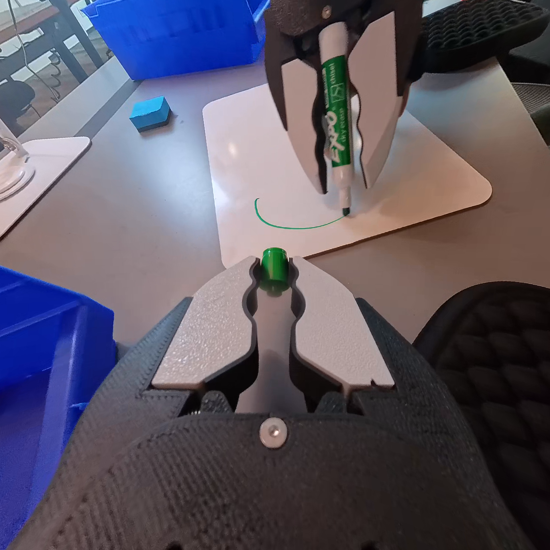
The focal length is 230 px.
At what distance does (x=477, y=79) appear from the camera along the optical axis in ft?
0.87

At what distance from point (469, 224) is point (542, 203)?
0.183 feet

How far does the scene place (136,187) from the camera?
0.922ft

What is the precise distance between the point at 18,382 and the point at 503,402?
31.0 cm

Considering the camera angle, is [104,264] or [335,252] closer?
[335,252]

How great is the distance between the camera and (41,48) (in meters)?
1.35

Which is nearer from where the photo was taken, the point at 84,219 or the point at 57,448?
the point at 57,448

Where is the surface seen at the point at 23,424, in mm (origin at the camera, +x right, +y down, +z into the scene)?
(-174, 104, 159)

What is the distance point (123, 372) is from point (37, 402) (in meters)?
0.17

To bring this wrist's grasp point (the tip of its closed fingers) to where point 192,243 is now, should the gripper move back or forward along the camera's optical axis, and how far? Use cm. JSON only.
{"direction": "forward", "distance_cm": 7.4}

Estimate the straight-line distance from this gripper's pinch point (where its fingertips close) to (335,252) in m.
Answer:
0.07

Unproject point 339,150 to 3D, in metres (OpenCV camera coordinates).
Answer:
(0.047, -0.092, 0.171)

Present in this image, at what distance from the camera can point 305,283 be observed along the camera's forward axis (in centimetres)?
10.3

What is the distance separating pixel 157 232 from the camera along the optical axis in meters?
0.23

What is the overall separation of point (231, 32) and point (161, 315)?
46.2cm

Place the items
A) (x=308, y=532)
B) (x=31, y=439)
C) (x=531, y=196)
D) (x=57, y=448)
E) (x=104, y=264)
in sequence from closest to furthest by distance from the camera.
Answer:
(x=308, y=532), (x=57, y=448), (x=31, y=439), (x=531, y=196), (x=104, y=264)

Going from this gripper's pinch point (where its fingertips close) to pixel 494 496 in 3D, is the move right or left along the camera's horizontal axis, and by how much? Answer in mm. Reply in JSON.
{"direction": "right", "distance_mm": 43}

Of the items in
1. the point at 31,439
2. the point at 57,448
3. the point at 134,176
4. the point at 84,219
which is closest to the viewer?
the point at 57,448

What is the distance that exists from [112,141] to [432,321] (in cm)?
46.9

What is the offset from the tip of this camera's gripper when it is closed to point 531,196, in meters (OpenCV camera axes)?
(0.199, -0.052, 0.035)

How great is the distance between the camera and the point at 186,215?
0.785 feet

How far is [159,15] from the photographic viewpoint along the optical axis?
36.7 centimetres

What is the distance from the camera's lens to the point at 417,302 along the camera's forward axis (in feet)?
0.51

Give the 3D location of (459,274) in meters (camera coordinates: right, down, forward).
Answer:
(0.127, 0.000, 0.159)

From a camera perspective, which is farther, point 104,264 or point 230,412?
point 104,264

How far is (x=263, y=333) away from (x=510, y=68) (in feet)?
4.07

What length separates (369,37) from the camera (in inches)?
5.39
